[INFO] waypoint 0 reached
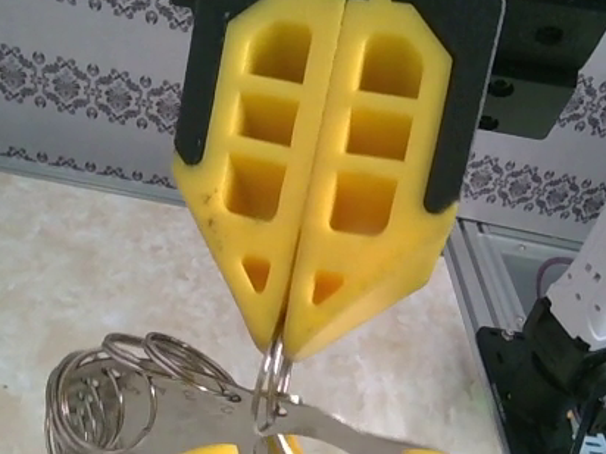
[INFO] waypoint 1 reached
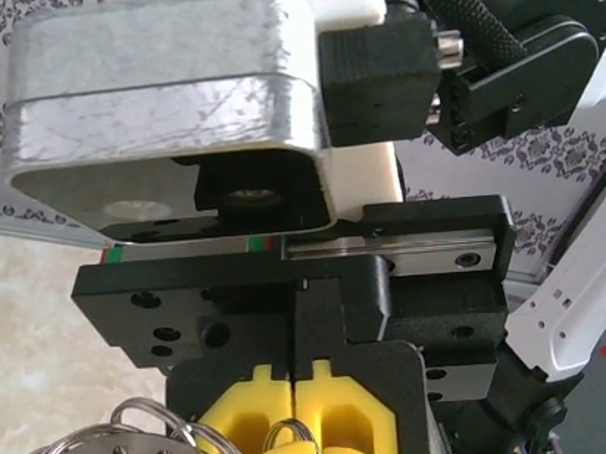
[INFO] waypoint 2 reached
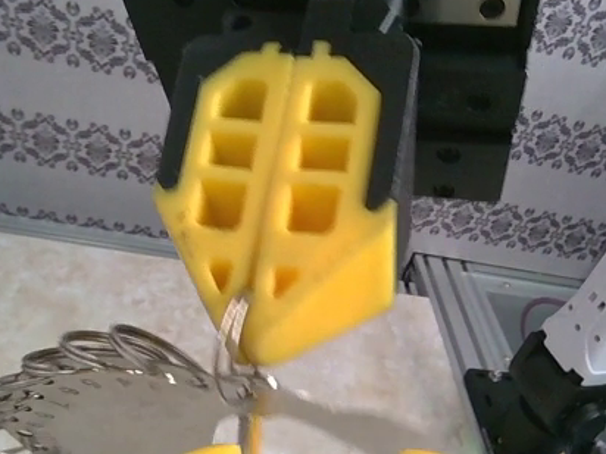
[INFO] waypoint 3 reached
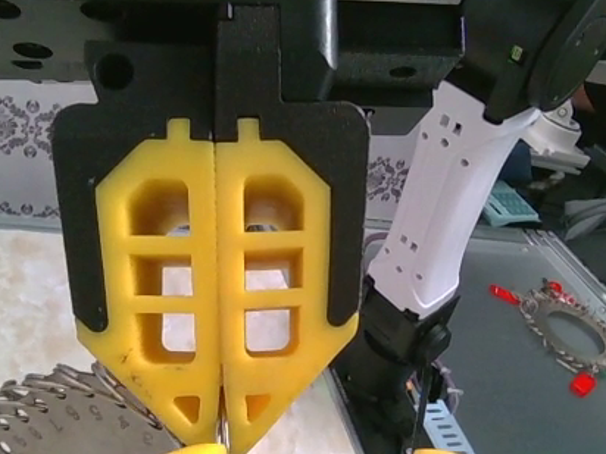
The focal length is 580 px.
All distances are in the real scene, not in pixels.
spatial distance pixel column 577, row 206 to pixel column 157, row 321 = 132.4cm
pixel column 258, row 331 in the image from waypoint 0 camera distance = 10.1cm
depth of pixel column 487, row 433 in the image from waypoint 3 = 58.4cm
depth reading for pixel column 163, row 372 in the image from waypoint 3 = 10.5cm
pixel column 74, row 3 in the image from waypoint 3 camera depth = 9.4cm
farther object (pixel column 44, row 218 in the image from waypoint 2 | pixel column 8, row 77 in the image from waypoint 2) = Pixel column 44, row 218 in the image from waypoint 2
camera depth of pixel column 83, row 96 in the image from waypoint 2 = 66.7cm
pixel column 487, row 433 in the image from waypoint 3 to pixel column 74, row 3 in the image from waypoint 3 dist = 59.5cm
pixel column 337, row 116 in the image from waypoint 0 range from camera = 9.9cm
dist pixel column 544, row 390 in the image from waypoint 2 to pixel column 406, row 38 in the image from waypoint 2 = 45.6cm
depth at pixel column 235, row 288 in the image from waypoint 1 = 12.8cm
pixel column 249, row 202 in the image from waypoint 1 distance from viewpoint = 10.3cm
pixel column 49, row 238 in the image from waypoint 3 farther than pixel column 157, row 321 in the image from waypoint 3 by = 51.7cm
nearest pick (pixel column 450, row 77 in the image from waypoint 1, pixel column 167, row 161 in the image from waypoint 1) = Pixel column 167, row 161 in the image from waypoint 1
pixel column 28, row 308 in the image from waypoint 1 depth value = 55.5cm
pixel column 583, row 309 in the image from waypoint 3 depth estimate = 84.8cm
